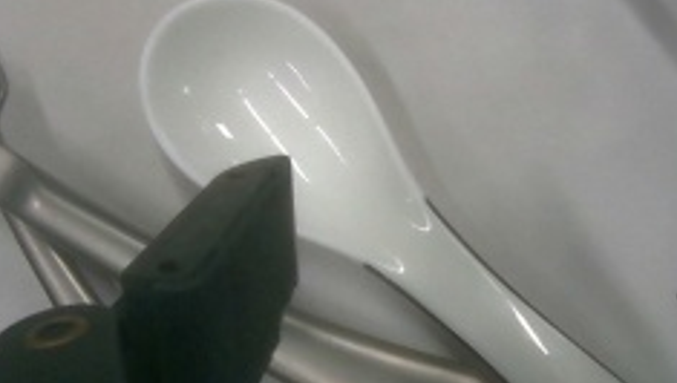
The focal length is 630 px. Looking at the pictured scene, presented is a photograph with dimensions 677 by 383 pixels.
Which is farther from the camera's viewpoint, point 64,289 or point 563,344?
point 64,289

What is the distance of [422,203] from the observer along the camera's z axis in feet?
0.428

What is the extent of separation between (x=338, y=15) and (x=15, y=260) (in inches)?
3.71

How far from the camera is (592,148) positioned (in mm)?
137

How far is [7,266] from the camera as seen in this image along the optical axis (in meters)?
0.157

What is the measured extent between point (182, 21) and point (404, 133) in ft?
0.178

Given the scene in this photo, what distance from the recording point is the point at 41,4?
175 millimetres

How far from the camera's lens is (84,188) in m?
0.159

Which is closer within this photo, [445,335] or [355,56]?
[445,335]

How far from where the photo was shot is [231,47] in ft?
0.462

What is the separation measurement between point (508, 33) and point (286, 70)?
0.179 feet

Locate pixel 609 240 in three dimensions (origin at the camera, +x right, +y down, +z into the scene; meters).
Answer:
(0.059, 0.011, 0.131)

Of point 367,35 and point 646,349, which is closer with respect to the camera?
point 646,349

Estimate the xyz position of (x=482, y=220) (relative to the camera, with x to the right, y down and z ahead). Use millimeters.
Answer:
(33, 6, 138)

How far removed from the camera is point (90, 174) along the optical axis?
0.525 feet

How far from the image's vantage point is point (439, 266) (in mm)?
125
